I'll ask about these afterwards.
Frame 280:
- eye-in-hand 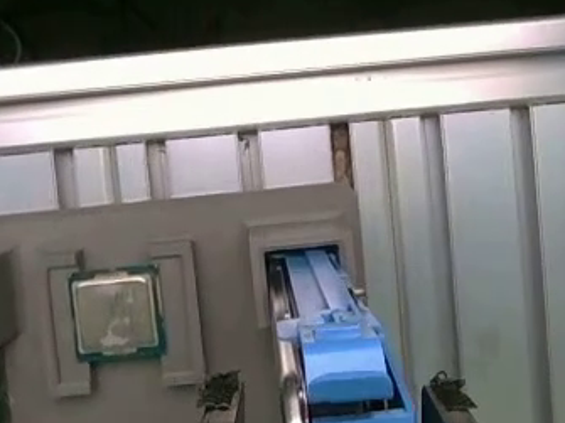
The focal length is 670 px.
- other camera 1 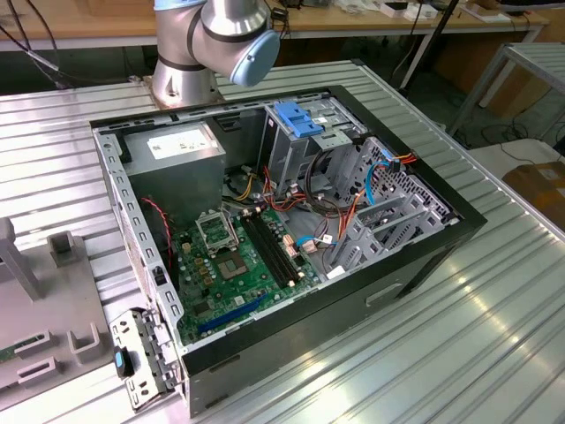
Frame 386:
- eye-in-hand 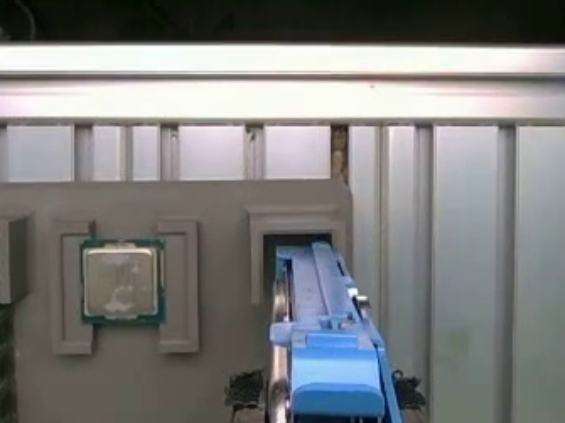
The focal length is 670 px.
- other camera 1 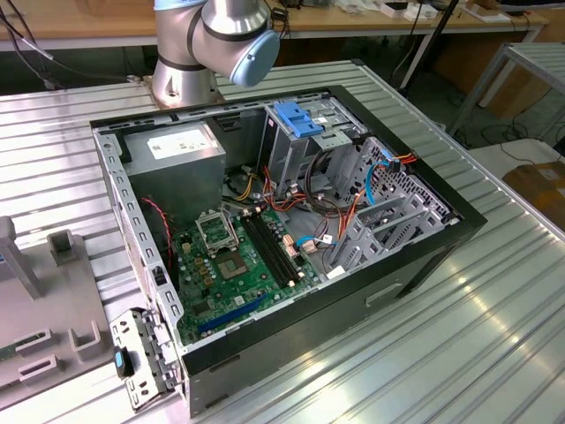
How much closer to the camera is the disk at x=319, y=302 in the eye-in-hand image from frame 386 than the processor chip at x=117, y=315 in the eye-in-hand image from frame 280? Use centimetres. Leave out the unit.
9.1
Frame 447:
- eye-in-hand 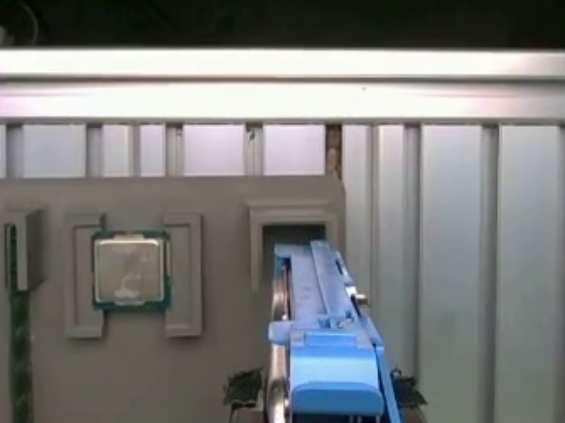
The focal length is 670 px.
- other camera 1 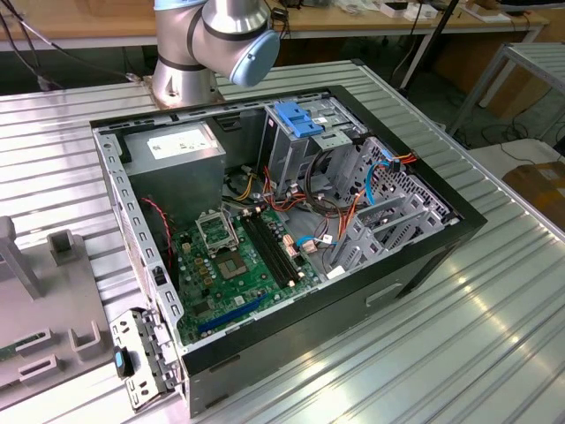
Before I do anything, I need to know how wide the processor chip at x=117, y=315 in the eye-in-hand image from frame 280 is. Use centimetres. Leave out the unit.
3.6
